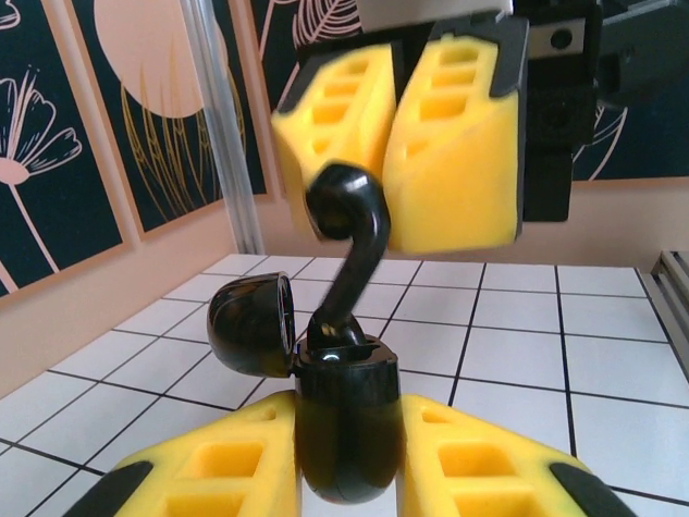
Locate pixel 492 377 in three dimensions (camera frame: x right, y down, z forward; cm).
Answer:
(14.7, 11.8, 42.7)

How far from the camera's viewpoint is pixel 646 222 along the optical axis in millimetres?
631

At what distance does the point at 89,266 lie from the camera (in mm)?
599

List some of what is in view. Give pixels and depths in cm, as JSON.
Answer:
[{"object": "black stemmed earbud", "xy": [360, 230], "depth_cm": 8.0}, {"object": "glossy black open-lidded charging case", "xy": [342, 459], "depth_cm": 7.4}]

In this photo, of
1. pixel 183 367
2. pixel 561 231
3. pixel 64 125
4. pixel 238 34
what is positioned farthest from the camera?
pixel 238 34

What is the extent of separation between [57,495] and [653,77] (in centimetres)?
50.1

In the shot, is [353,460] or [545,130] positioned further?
[545,130]

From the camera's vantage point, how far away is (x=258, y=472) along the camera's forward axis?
0.060 meters

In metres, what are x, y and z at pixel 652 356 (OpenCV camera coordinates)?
(0.305, 0.097, 0.424)

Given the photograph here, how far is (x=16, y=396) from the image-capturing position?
49.8 centimetres

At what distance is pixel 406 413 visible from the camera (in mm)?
79

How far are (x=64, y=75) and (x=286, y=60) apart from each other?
1.130 ft

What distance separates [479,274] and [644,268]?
0.258 metres

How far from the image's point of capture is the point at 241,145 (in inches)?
33.09

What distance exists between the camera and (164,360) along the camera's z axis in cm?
53.3

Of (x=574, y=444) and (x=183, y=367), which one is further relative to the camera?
(x=183, y=367)

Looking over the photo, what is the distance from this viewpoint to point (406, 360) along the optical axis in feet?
1.542

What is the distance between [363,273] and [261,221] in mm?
838
